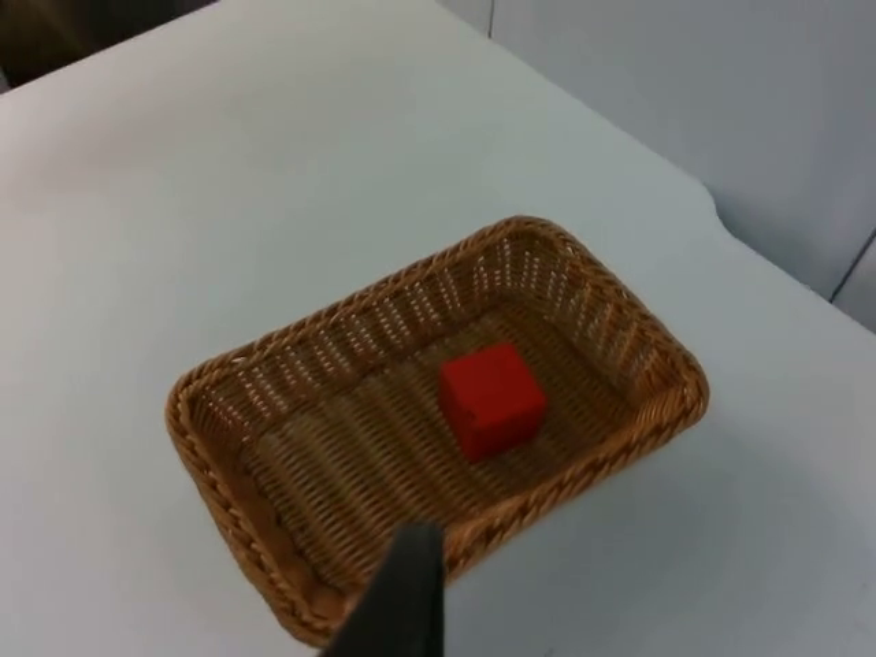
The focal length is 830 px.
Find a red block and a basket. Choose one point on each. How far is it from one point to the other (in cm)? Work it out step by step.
Red block: at (494, 404), depth: about 48.9 cm
Basket: at (311, 437), depth: about 53.4 cm
Gap in the image plane: about 11.7 cm
Depth gap = 53.4 - 48.9 = 4.5 cm
Total distance = sqrt(gap in the image plane^2 + depth gap^2) = sqrt(11.7^2 + 4.5^2) = 12.5 cm
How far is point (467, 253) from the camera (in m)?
0.559
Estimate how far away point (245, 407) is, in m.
0.523
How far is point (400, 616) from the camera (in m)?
0.086
